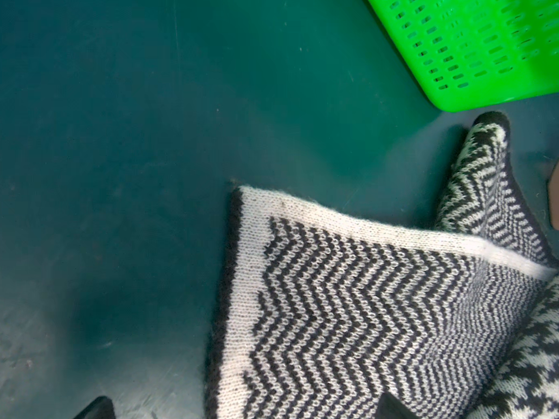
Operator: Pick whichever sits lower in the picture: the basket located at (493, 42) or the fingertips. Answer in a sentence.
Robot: The fingertips are lower in the picture.
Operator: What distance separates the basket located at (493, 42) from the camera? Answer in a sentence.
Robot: Judging by eye, the basket is 16cm from the camera.
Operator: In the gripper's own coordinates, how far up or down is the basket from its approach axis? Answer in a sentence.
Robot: The up/down offset of the basket from the tool axis, in the tool frame, is 11cm up.
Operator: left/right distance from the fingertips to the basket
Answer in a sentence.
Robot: Relative to the jaws, the side-to-side position of the basket is 14cm to the right.
